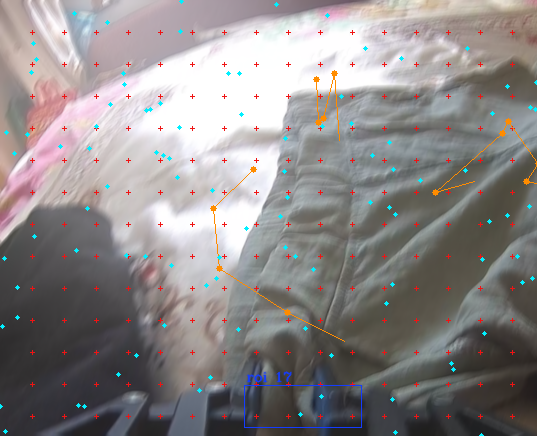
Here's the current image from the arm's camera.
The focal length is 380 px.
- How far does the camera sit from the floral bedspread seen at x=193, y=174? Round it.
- 36 centimetres
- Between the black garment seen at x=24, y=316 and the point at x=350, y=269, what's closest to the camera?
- The point at x=350, y=269
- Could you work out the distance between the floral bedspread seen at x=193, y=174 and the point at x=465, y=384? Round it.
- 30 centimetres
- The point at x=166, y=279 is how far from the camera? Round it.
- 25 centimetres
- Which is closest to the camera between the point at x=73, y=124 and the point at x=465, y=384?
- The point at x=465, y=384
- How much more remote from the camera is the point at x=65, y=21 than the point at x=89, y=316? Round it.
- 157 centimetres
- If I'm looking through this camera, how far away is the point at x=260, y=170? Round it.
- 33 centimetres
